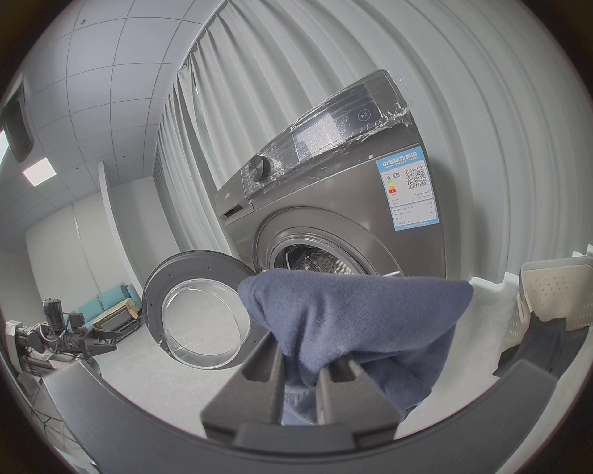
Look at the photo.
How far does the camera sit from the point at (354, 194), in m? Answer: 0.247 m.
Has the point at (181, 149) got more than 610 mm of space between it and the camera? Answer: Yes.
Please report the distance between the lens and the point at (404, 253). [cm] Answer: 23.2 cm.
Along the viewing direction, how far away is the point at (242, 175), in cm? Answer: 39.3 cm.
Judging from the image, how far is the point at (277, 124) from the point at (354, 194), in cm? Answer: 91.4 cm.
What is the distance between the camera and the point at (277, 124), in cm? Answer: 87.5 cm.
